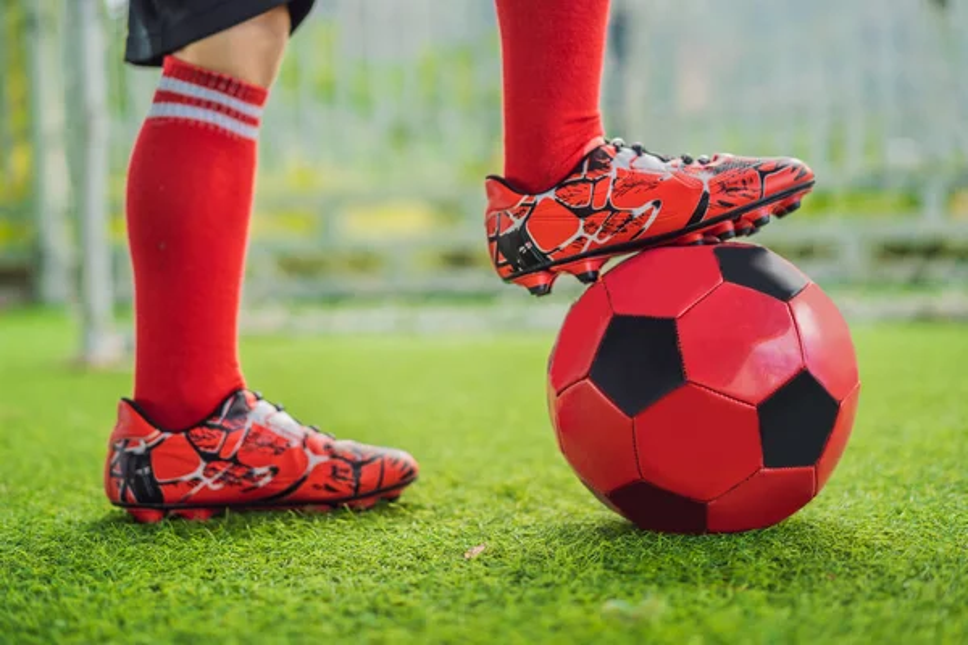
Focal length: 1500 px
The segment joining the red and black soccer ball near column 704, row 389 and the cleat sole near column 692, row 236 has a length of 0.13 m.
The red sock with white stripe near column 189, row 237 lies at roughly 1.11 m from the camera.
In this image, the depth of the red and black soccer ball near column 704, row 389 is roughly 1.01 m.
